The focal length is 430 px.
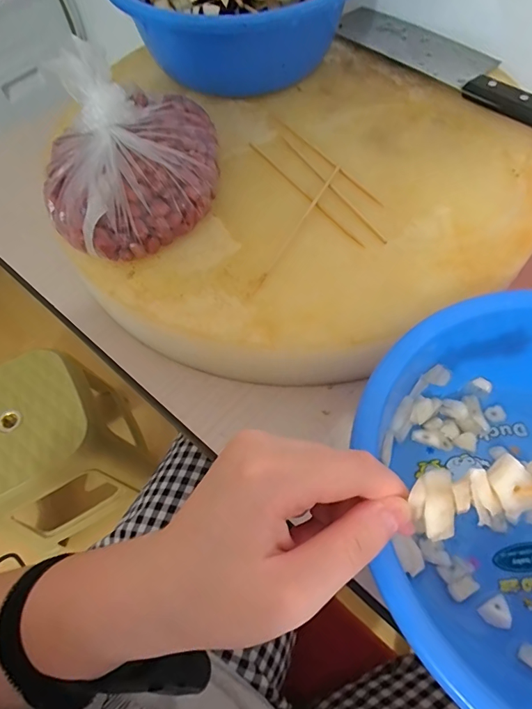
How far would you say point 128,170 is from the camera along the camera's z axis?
0.291 metres

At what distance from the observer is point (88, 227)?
0.266 meters

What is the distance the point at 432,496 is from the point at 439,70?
40.2 cm

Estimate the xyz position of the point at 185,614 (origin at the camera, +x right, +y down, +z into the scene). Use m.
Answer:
(-0.031, 0.099, 0.163)

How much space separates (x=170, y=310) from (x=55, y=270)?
355 millimetres

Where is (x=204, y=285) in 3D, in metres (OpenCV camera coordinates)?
(-0.042, -0.047, 0.289)

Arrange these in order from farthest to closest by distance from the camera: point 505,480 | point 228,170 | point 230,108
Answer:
point 230,108 → point 228,170 → point 505,480

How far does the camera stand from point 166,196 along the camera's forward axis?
0.956 feet

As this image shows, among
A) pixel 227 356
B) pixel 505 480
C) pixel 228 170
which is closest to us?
pixel 505 480

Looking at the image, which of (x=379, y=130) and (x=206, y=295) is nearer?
(x=206, y=295)

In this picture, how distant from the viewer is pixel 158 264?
0.982ft

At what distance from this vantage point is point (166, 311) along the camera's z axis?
27.5 centimetres

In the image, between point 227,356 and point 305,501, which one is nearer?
point 305,501

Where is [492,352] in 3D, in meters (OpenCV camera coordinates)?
(0.148, -0.002, 0.278)

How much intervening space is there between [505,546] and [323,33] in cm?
41.5

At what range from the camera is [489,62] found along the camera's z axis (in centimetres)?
39.5

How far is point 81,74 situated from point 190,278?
0.148 meters

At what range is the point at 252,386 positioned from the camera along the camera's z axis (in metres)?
0.312

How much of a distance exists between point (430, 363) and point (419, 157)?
0.619 ft

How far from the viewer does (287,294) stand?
279mm

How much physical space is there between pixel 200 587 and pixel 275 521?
0.037m

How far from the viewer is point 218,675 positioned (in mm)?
351

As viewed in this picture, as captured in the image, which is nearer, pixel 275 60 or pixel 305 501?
pixel 305 501
